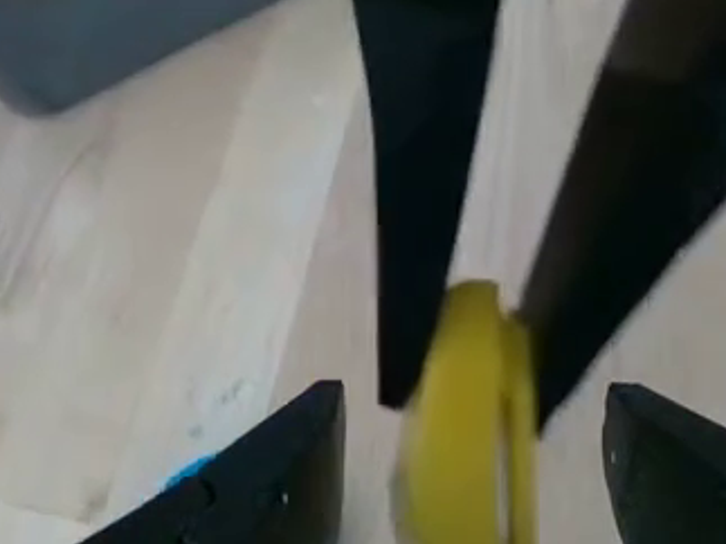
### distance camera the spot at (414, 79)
8.0 centimeters.

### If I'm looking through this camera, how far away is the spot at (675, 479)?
8.1 centimeters.

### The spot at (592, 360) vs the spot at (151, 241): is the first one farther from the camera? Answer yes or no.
No.

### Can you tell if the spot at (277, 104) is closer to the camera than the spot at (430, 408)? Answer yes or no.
No.

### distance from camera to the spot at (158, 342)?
27.9 centimeters.

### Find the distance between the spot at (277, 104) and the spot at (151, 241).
7.7 centimeters.

